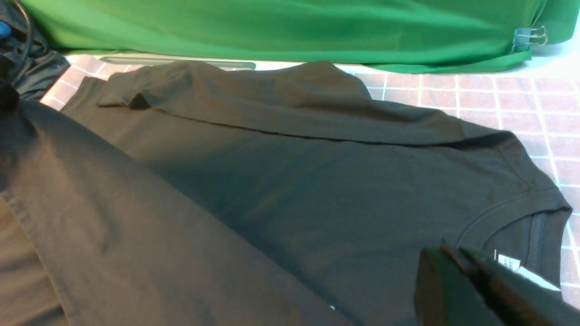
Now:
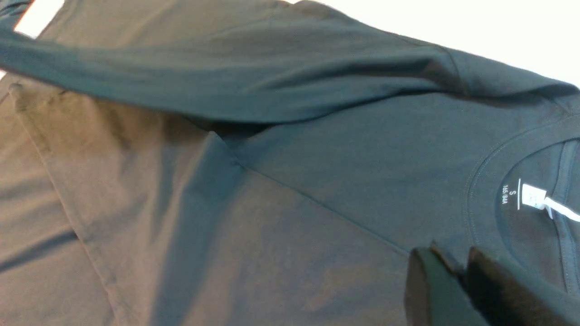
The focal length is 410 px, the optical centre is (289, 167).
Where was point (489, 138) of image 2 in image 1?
[465, 212]
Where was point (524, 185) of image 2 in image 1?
[500, 256]
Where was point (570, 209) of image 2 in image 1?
[543, 278]
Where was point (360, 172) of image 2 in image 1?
[349, 244]
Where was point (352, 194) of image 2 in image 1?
[342, 265]
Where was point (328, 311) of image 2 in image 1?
out of view
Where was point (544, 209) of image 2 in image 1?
[520, 277]
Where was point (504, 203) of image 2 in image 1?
hidden
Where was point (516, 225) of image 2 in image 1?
hidden
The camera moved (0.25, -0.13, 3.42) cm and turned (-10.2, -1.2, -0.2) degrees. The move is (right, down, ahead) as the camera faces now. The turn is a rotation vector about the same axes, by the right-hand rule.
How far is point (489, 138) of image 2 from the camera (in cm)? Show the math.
Same point in image 1: (465, 212)
Lens distortion: small
Corrected for the turn = (465, 212) rotated by (10.2, 1.2, 0.2) degrees = (475, 139)
Shift in x = 475 - 489 = -14 px
Pixels from centre = 475 - 289 = 186 px
Depth = (focal length * move right - pixels from centre * move ahead) / shift = (410 * 0.25 - 186 * 3.42) / (-14) = (102.5 - 636.12) / (-14) = -533.62 / (-14) = 38.1 cm
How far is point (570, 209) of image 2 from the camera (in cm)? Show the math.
Same point in image 1: (543, 278)
Lens distortion: small
Corrected for the turn = (543, 278) rotated by (10.2, 1.2, 0.2) degrees = (546, 204)
Shift in x = 546 - 570 = -24 px
Pixels from centre = 546 - 289 = 257 px
Depth = (focal length * move right - pixels from centre * move ahead) / shift = (410 * 0.25 - 257 * 3.42) / (-24) = (102.5 - 878.94) / (-24) = -776.44 / (-24) = 32.4 cm
